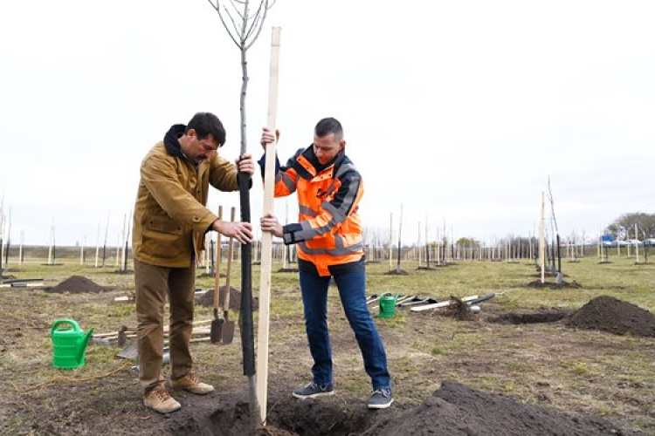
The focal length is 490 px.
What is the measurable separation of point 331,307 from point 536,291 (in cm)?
761

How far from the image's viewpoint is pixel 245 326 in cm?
330

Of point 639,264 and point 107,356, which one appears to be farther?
point 639,264

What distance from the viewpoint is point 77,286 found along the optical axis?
1392 centimetres

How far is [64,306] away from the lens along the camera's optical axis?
35.2ft

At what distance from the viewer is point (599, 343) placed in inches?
267

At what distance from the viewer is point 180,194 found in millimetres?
3379

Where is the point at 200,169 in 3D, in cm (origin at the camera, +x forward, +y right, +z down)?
(386, -100, -38)

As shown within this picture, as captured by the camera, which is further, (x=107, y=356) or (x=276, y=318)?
(x=276, y=318)

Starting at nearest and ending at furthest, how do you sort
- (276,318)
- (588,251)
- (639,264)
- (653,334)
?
(653,334) → (276,318) → (639,264) → (588,251)

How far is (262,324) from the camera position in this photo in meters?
3.25

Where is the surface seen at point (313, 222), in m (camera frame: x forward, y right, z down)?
(3.57, -0.10, 0.03)

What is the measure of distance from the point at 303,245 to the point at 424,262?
4271cm

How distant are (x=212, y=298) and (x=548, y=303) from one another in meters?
7.88

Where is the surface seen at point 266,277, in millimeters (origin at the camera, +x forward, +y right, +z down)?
(3326, -411, 405)

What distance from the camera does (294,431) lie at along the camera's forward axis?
12.3 ft

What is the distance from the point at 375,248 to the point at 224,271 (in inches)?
883

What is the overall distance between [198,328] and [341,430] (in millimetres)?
3668

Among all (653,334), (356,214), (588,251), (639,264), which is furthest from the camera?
(588,251)

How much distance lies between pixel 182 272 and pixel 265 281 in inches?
37.0

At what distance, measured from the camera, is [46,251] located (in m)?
62.5

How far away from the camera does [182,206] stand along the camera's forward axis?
3346 millimetres

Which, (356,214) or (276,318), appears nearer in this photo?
(356,214)
